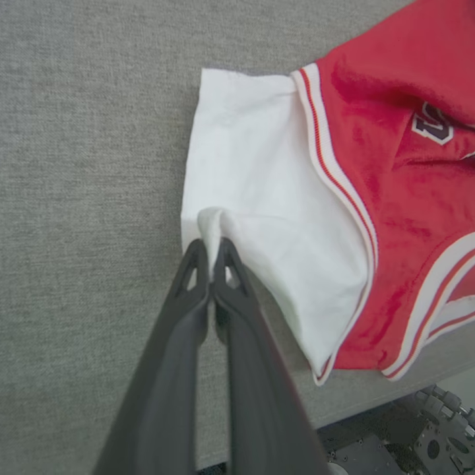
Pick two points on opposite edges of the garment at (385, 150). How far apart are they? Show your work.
Actual span ~ 18.8 cm
Opposite edges: (349, 41), (445, 332)
Span in pixels = sqrt((445 - 349)**2 + (332 - 41)**2) = 306 px
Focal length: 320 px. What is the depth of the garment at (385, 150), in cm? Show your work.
Depth = focal length * actual span / span in pixels = 320 * 18.8 / 306 = 19.7 cm
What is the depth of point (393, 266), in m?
0.182
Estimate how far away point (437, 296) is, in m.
0.190
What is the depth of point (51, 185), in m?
0.128
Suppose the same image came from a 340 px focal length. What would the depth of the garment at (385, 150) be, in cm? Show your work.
Depth = focal length * actual span / span in pixels = 340 * 18.8 / 306 = 20.9 cm
